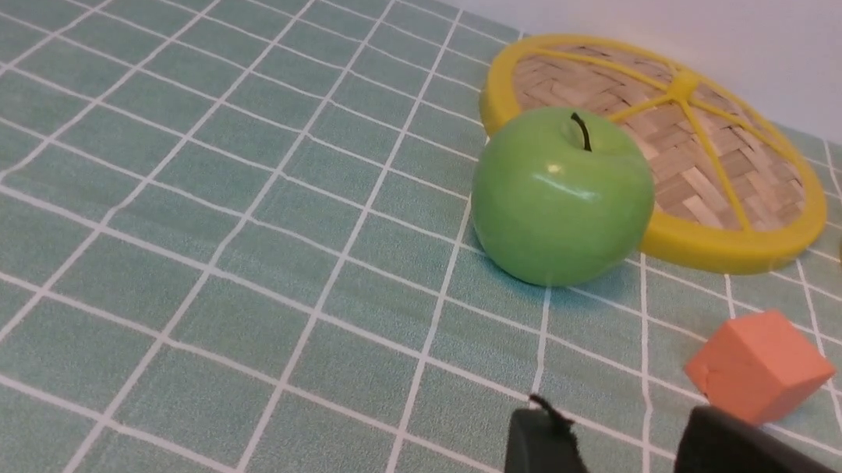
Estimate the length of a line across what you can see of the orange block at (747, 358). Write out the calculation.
True span ≈ 4.5 cm
Endpoints: (719, 328), (794, 408)
Span in the image = √((794 - 719)² + (408 - 328)²) = 110 px
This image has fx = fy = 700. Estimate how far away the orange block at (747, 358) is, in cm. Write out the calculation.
Depth = focal length × true span / span in the image = 700 × 4.5 / 110 = 28.6 cm
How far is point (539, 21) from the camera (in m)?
0.522
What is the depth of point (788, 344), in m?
0.296
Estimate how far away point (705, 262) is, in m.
0.373
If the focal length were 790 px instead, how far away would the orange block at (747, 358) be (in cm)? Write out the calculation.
Depth = focal length × true span / span in the image = 790 × 4.5 / 110 = 32.3 cm
